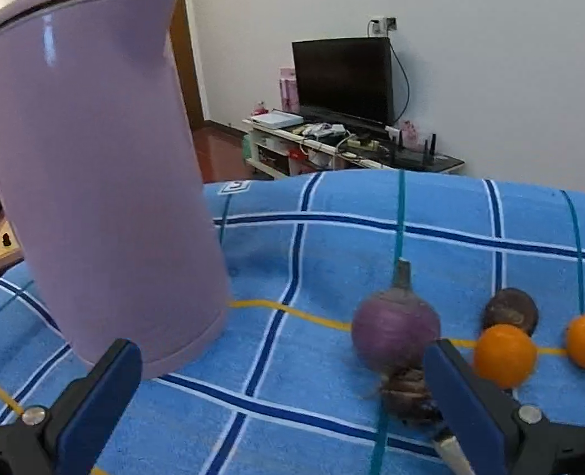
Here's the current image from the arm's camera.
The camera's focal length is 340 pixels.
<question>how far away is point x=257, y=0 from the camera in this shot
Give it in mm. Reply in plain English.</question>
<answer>The range from the camera to point x=257, y=0 is 2245 mm.</answer>
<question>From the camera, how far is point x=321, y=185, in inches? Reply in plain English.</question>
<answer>The camera is separated from point x=321, y=185 by 11.2 in.</answer>
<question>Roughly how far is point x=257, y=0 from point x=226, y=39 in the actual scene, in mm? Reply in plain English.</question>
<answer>The vector from point x=257, y=0 to point x=226, y=39 has a length of 789 mm.</answer>
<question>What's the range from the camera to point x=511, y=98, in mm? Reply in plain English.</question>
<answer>The estimated depth of point x=511, y=98 from the camera is 1071 mm.</answer>
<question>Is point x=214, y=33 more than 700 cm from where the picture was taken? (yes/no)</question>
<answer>No</answer>
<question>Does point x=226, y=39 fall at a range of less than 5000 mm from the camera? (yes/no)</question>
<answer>Yes</answer>
